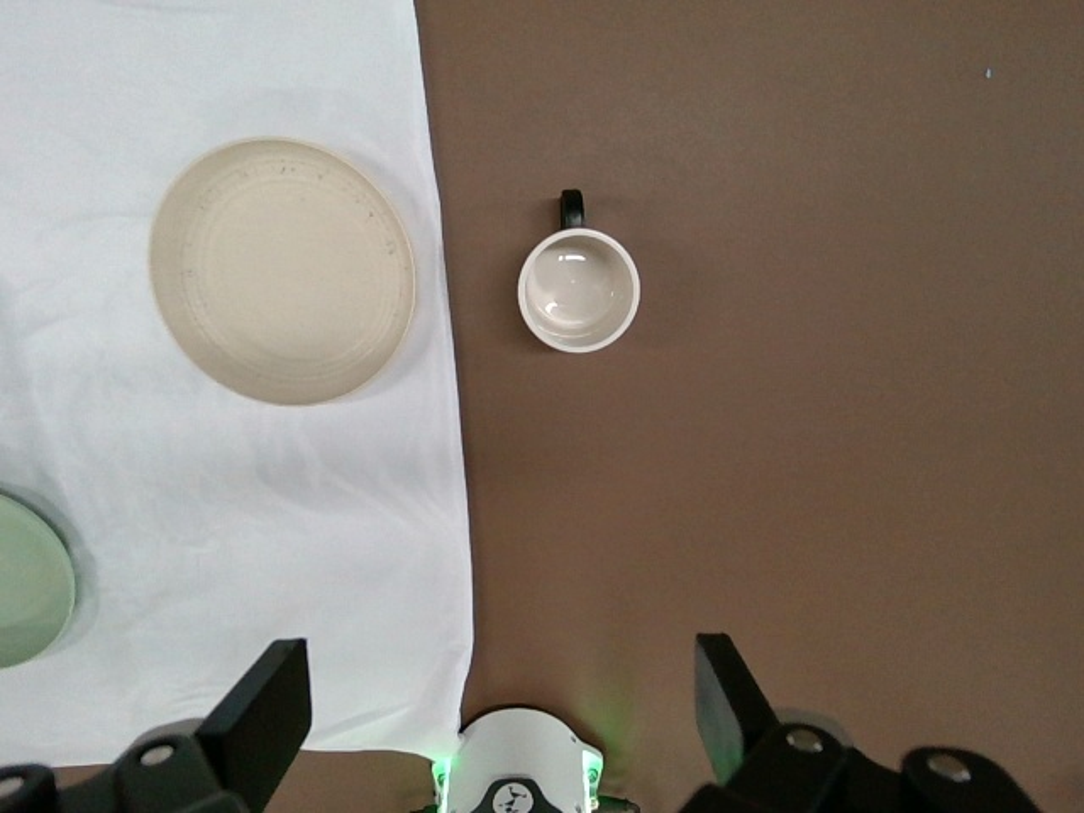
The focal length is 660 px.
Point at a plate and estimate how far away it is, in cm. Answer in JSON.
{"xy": [283, 261], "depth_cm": 57.3}
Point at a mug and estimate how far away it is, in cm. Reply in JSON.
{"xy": [578, 278], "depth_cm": 57.6}
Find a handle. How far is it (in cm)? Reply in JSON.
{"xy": [569, 199], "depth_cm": 53.6}
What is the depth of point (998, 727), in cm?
72.2
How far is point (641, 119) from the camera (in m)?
0.550
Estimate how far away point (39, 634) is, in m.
0.662
